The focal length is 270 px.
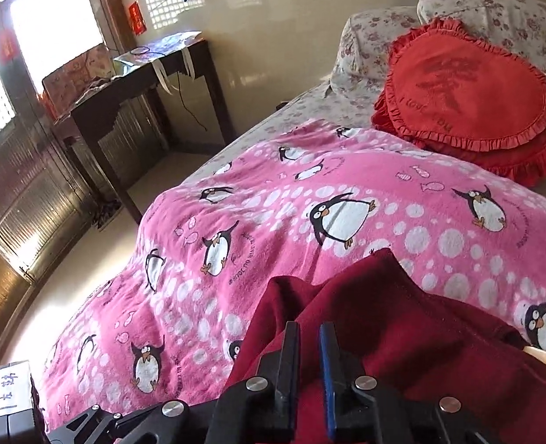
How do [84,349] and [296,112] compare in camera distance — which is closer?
[84,349]

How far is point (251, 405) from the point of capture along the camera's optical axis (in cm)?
6.2

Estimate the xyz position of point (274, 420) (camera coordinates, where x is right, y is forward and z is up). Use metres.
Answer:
(-0.001, 0.059, -0.053)

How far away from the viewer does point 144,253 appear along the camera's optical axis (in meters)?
0.34

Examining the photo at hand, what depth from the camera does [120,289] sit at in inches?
12.69

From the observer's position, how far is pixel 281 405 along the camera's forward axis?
0.211 ft

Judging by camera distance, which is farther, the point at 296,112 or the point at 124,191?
the point at 124,191

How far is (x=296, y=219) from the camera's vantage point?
0.789 feet

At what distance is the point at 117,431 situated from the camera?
14.0 cm

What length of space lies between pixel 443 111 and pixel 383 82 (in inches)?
11.28

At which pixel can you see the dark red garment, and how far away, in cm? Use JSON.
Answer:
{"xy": [412, 315], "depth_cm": 12.7}

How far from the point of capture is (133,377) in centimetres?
20.4

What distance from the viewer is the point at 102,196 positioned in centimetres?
180.5

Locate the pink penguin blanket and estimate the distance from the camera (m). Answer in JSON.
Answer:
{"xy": [302, 179], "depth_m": 0.293}

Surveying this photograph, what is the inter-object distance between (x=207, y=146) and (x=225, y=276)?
188.9cm

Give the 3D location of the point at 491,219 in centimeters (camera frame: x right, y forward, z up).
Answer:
(16.8, 16.1, 0.9)

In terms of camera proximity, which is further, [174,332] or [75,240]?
[75,240]

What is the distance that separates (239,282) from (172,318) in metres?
0.09

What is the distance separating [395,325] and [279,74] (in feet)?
4.38
